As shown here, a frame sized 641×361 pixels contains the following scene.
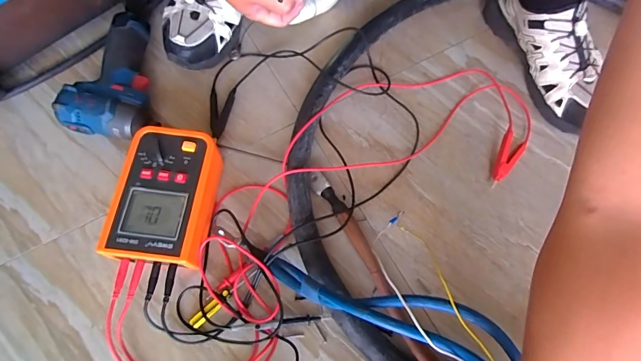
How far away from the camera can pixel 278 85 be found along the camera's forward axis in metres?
0.546

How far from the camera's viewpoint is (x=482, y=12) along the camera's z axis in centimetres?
62.7

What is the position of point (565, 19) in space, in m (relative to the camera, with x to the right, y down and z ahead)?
(0.323, -0.212, 0.482)

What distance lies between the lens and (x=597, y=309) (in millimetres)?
207

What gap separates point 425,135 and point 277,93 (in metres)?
0.225

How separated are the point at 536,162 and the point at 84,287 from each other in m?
0.615

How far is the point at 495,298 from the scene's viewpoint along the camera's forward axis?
45.2 centimetres

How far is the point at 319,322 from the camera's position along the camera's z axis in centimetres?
43.0

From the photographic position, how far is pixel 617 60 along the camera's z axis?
179mm

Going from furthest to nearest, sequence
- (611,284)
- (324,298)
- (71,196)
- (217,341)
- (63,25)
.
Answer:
(63,25)
(71,196)
(217,341)
(324,298)
(611,284)

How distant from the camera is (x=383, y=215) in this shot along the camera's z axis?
0.484 m

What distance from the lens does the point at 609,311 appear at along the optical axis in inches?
7.93

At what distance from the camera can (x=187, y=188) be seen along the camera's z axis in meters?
0.422

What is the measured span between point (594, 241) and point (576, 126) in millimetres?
399

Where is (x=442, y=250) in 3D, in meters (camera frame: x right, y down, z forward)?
(0.155, 0.088, 0.464)

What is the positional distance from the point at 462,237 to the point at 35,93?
63.0 cm

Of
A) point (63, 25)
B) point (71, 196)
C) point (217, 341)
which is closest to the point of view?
point (217, 341)

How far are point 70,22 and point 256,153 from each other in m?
0.346

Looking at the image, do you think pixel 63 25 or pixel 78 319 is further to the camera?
pixel 63 25

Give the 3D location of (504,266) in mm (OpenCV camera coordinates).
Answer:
(234, 109, 466)

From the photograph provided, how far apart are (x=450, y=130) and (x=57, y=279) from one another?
1.809ft

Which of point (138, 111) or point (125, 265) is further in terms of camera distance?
point (138, 111)

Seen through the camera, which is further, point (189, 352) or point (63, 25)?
point (63, 25)
